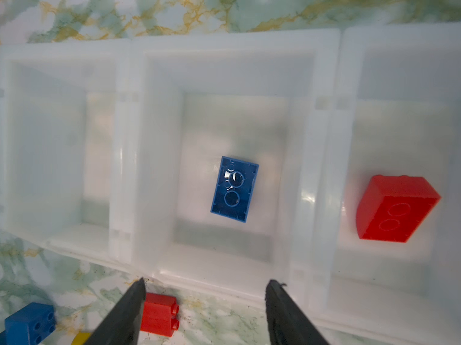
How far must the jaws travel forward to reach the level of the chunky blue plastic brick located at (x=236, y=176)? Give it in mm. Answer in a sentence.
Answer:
To be level with the chunky blue plastic brick located at (x=236, y=176), the gripper must still advance 91 mm.
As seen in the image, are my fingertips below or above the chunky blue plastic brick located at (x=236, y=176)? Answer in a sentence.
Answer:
The fingertips appear below the chunky blue plastic brick located at (x=236, y=176) in the image.
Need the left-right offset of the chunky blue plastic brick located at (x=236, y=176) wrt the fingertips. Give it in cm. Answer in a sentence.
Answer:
In the left-right direction, the chunky blue plastic brick located at (x=236, y=176) is displaced from the claw by 3.1 cm right.
